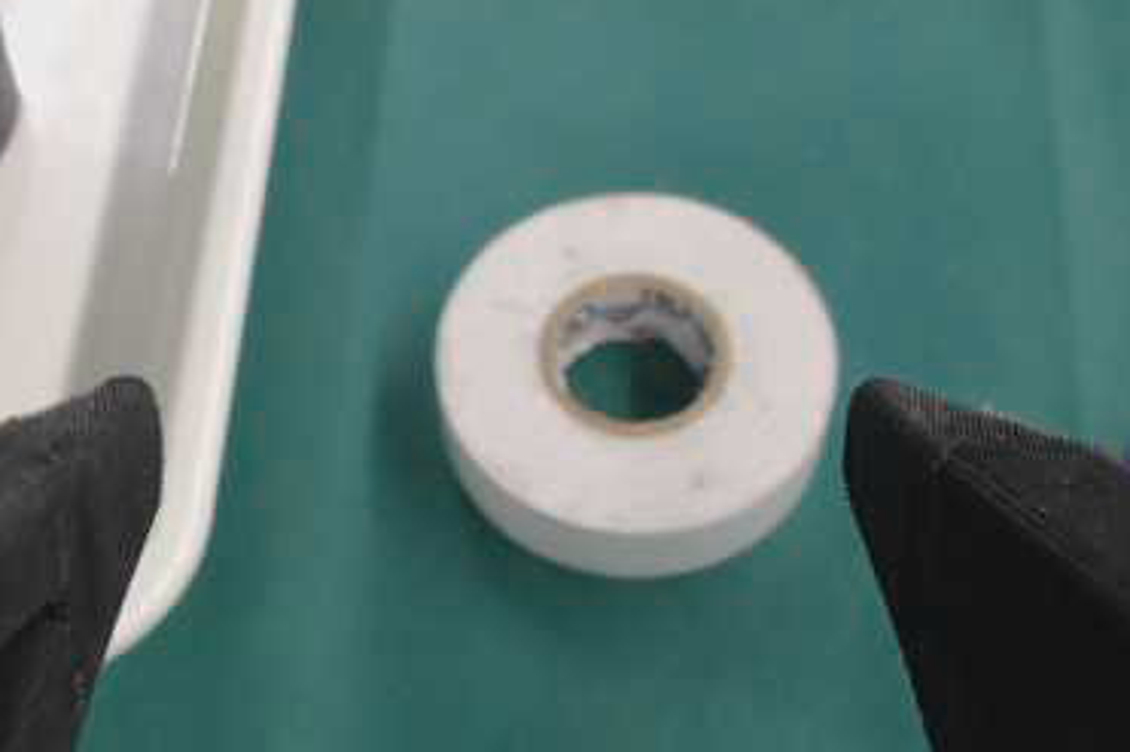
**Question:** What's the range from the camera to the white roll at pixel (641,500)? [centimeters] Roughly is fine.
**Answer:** 35

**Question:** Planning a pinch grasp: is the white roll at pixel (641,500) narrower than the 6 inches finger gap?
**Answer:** yep

